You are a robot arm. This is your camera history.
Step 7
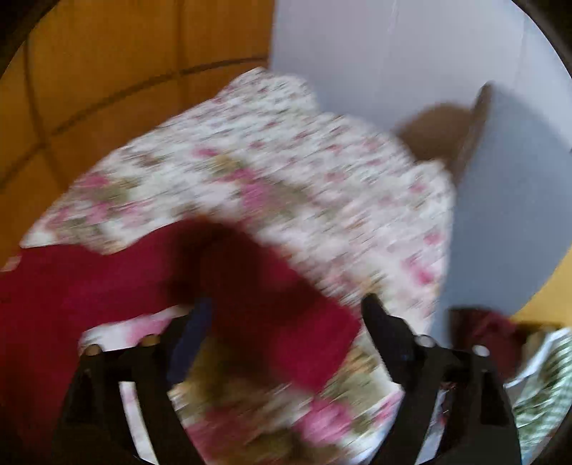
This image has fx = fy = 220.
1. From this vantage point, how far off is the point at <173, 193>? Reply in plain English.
The scene depth at the point at <173, 193> is 33.5 cm.
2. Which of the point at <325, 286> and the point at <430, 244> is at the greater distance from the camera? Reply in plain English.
Seen from the camera, of the point at <325, 286> and the point at <430, 244> the further one is the point at <430, 244>.
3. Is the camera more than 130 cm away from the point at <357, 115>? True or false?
False
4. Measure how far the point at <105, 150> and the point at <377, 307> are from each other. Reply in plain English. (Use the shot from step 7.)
The distance from the point at <105, 150> to the point at <377, 307> is 65.3 cm.
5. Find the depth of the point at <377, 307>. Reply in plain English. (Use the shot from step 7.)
The scene depth at the point at <377, 307> is 9.1 cm.
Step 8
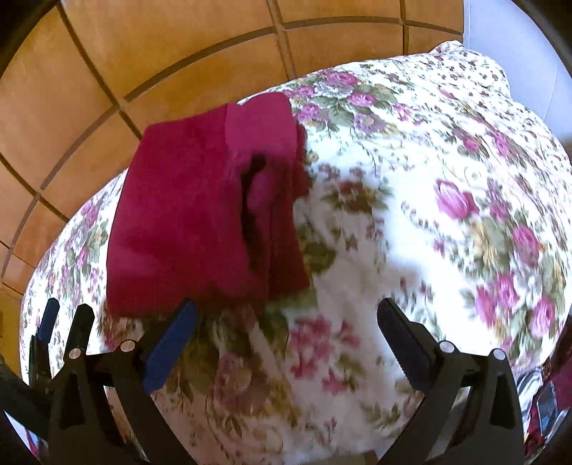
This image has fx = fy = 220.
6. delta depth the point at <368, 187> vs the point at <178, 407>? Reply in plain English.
The point at <368, 187> is farther from the camera than the point at <178, 407> by 7.4 cm.
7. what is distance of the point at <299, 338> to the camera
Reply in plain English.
The distance between the lens and the point at <299, 338> is 16.8 cm.
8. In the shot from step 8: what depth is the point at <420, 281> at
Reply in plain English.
From the lens, the point at <420, 281> is about 16.7 cm away.
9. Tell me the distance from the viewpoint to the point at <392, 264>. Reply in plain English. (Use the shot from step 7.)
The point at <392, 264> lies at roughly 29.2 cm from the camera.
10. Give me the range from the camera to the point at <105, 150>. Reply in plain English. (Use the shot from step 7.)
The depth of the point at <105, 150> is 39.6 cm.
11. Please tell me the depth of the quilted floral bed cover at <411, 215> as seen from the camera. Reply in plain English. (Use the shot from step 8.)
The quilted floral bed cover at <411, 215> is at a depth of 19.8 cm.
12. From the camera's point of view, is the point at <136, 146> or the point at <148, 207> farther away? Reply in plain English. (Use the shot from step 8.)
Comparing the point at <148, 207> with the point at <136, 146>, the object at greater depth is the point at <136, 146>.
